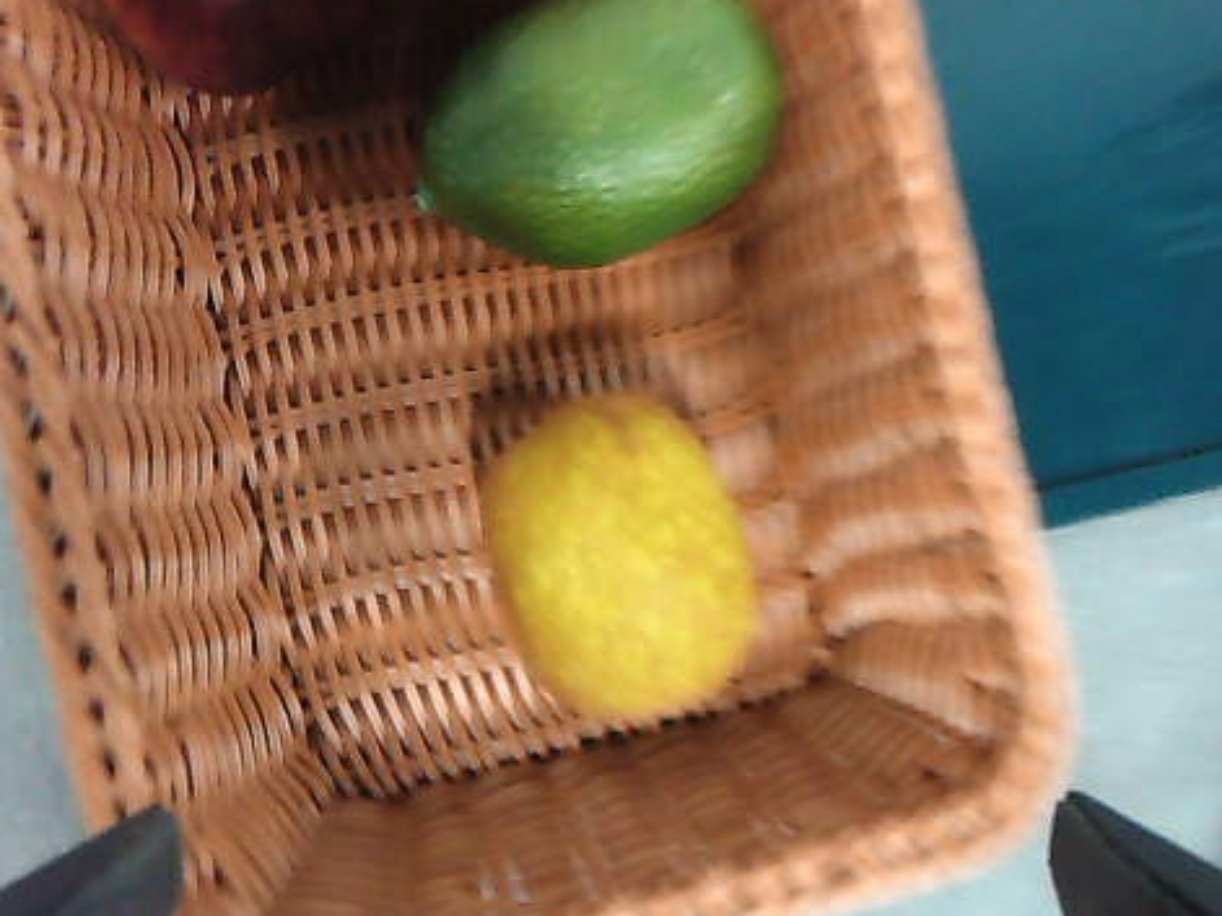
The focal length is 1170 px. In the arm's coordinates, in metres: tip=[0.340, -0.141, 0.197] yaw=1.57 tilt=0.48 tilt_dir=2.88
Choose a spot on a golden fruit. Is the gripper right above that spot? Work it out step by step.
Golden fruit: at (618, 559)
Spot straight below the gripper: (538, 745)
Gap right in the picture ≈ 0.014 m
Gap up in the picture ≈ 0.040 m
Picture right, in the arm's axes = (cos(yaw), sin(yaw)) = (cos(1.57), sin(1.57)) = (0.001, 1.000)
Picture up, in the arm's axes = (-sin(yaw), cos(yaw)) = (-1.000, 0.001)
Move = gap right · picture right + gap up · picture up = 0.014 · (0.001, 1.000) + 0.040 · (-1.000, 0.001) = (-0.040, 0.014) m
New position = tip + move = (0.340, -0.141) + (-0.040, 0.014) = (0.300, -0.127) m
Length of the move = √((-0.040)² + 0.014²) = 0.042 m
Lined up (within 0.02 m)? 0.042 ≥ 0.02, so no
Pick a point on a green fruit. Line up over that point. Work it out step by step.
Green fruit: at (603, 115)
Spot straight below the gripper: (538, 745)
Gap right in the picture ≈ 0.011 m
Gap up in the picture ≈ 0.131 m
Picture right, in the arm's axes = (cos(yaw), sin(yaw)) = (cos(1.57), sin(1.57)) = (0.001, 1.000)
Picture up, in the arm's axes = (-sin(yaw), cos(yaw)) = (-1.000, 0.001)
Move = gap right · picture right + gap up · picture up = 0.011 · (0.001, 1.000) + 0.131 · (-1.000, 0.001) = (-0.131, 0.011) m
New position = tip + move = (0.340, -0.141) + (-0.131, 0.011) = (0.209, -0.130) m
Length of the move = √((-0.131)² + 0.011²) = 0.131 m
Lined up before moving (within 0.02 m)? 0.131 ≥ 0.02, so no
